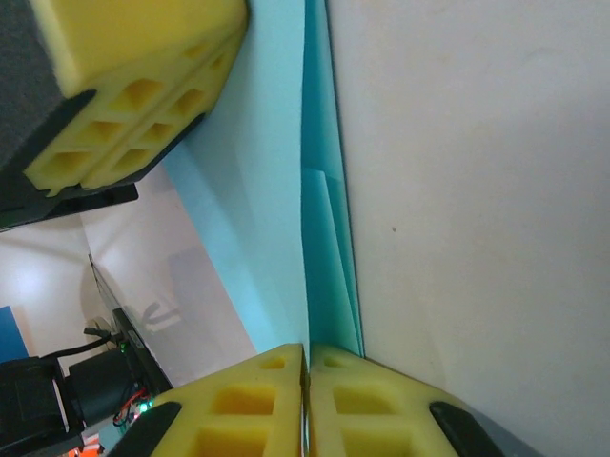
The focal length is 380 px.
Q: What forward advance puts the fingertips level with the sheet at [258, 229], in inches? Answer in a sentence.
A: The gripper's remaining advance to be level with the sheet at [258, 229] is 0.8 in.
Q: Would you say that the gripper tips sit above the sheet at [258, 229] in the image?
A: No.
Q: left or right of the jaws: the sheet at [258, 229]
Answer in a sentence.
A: Horizontally, the sheet at [258, 229] is offset from the gripper to the left.
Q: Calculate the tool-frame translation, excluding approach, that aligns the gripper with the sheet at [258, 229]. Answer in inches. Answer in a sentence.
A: It's 0.5 in left and 1.0 in up in the gripper's frame.
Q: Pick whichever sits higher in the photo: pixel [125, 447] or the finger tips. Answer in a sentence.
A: In the photo, the finger tips appear higher than pixel [125, 447].
